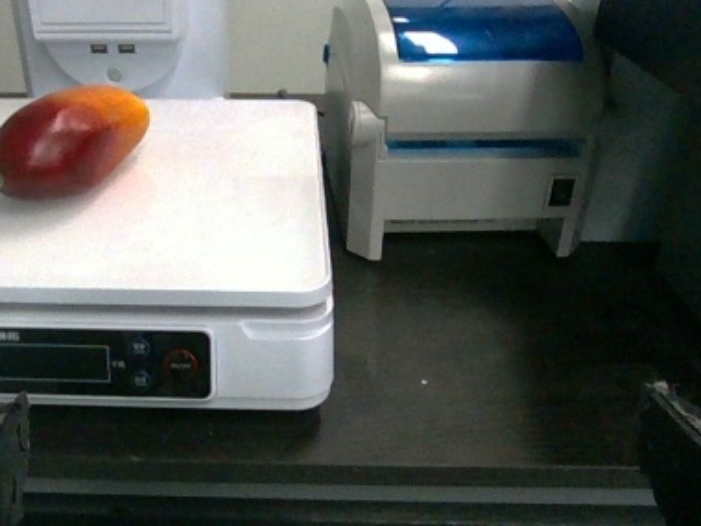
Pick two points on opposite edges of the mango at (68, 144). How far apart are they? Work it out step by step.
Actual size ≈ 6.0 cm
Edge pixels: (52, 95), (84, 193)
Apparent size = √((84 − 52)² + (193 − 95)²) = 103 px
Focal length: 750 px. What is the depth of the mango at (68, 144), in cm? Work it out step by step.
Depth = focal length × actual size / apparent size = 750 × 6.0 / 103 = 43.7 cm
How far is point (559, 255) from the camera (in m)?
0.555
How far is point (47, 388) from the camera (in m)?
0.380
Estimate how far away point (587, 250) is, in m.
0.566
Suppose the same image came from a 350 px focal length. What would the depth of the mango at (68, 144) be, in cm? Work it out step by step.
Depth = focal length × actual size / apparent size = 350 × 6.0 / 103 = 20.4 cm
